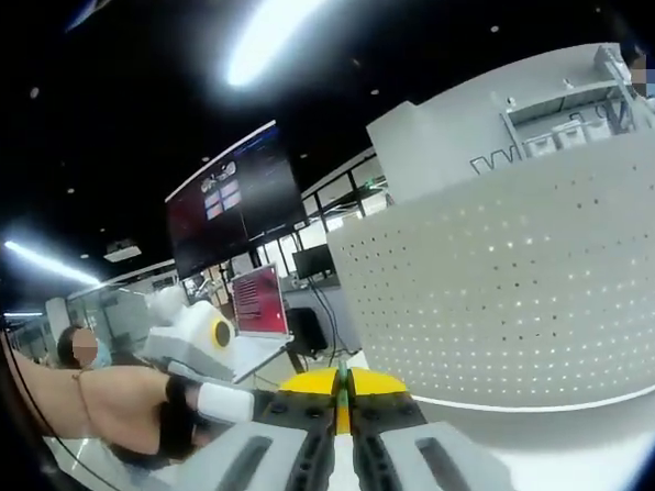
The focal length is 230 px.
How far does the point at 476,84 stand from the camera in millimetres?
1794

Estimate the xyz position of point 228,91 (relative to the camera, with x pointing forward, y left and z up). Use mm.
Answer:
(1697, 953, 1461)

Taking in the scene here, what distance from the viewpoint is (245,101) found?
1.941 metres

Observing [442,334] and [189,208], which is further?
[189,208]

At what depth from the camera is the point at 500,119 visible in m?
1.740

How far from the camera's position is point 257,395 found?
107 mm

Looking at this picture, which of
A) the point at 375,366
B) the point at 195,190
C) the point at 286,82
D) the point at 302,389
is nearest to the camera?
the point at 302,389

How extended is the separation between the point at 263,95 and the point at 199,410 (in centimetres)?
252.5

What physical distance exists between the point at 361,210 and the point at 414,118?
2156 mm

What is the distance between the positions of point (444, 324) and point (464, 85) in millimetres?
2972

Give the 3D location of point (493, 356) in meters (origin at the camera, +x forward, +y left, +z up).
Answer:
(0.242, -0.238, -0.157)

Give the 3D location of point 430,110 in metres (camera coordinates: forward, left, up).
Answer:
(2.359, -1.252, 1.725)

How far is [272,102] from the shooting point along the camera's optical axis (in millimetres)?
2102

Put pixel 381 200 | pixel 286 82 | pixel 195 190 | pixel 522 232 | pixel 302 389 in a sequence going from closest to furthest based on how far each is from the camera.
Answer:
pixel 302 389 → pixel 522 232 → pixel 195 190 → pixel 286 82 → pixel 381 200

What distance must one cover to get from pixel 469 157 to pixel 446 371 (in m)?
2.642

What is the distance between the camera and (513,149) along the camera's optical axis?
5.712 feet

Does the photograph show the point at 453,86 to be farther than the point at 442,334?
Yes

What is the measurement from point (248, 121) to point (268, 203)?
2.218 metres

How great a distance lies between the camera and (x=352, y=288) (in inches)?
17.20

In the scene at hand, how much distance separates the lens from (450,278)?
28.4cm

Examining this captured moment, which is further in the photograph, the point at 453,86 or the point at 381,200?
the point at 381,200

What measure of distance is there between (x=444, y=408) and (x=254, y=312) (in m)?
0.686

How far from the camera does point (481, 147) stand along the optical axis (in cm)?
202.5
